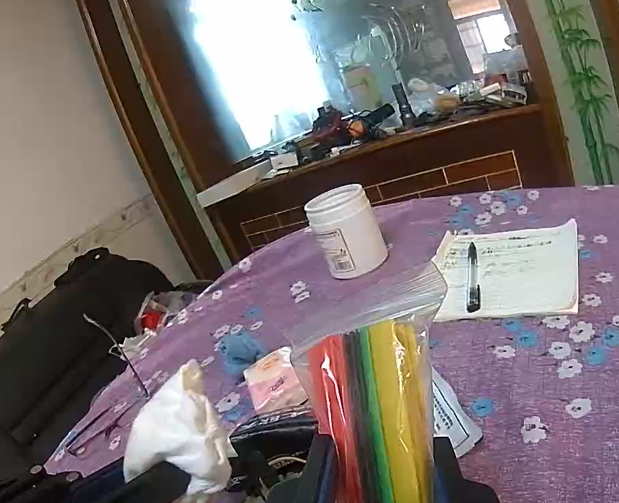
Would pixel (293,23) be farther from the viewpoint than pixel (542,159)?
Yes
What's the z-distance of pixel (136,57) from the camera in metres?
1.5
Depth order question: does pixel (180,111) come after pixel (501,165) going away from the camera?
Yes
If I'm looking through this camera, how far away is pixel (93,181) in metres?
1.7
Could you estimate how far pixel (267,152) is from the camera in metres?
1.6
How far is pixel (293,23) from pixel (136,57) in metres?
0.7
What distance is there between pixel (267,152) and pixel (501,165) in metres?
0.9
